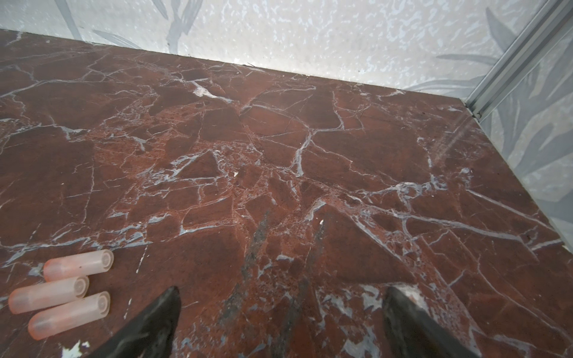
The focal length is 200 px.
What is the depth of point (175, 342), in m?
0.134
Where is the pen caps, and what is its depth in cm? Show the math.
Pixel: (49, 294)
Edges: (46, 282), (51, 306)
Apparent size = √((51 - 46)² + (306 - 282)²) = 25 px
True size ≈ 1.6 cm
Depth = focal length · true size / apparent size = 200 · 1.6 / 25 = 12.8 cm
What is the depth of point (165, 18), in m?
0.374
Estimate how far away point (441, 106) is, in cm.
33.9
